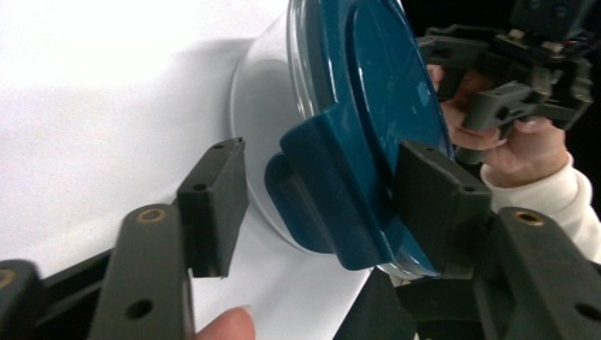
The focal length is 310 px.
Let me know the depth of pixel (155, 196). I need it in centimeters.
11.1 centimeters

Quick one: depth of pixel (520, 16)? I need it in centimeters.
23.6 centimeters

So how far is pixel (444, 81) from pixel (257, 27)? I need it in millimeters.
174 millimeters

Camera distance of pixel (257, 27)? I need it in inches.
7.3 inches

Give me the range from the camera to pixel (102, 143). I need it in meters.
0.101 meters

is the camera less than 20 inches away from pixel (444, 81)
Yep

